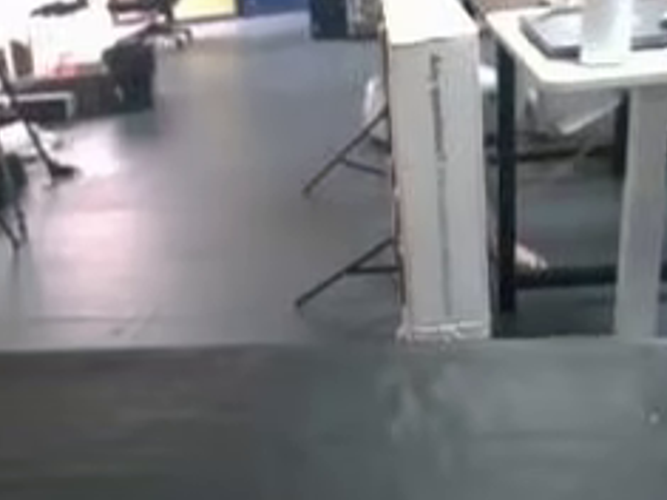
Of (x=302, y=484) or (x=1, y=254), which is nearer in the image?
(x=302, y=484)

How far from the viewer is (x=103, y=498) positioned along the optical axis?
0.54 metres

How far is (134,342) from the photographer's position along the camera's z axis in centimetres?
259.2

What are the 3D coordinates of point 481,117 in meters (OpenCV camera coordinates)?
(0.192, -0.175, 1.339)

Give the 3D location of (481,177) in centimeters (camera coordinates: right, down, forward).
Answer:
(19.7, -9.7, 136.6)

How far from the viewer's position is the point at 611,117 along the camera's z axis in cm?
350.4

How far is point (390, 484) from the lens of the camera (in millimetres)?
535

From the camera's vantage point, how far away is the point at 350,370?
2.164ft

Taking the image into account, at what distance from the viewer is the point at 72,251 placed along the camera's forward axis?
3301mm

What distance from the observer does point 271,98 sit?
5.02m

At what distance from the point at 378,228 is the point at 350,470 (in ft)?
8.71

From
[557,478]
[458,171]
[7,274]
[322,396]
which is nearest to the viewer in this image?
[557,478]

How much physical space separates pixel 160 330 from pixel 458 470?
2185 mm

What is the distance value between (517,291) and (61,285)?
1.43 m

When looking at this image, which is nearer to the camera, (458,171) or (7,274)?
(458,171)

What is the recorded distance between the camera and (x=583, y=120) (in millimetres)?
3509

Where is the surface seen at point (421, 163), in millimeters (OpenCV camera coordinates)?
(115, -117, 1356)

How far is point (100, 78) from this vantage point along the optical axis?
518.5 cm

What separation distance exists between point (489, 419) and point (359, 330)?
1.95 m

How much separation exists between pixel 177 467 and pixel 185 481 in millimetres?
16

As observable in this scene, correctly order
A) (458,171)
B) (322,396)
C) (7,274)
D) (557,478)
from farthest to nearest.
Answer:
(7,274) → (458,171) → (322,396) → (557,478)

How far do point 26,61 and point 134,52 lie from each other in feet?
2.02
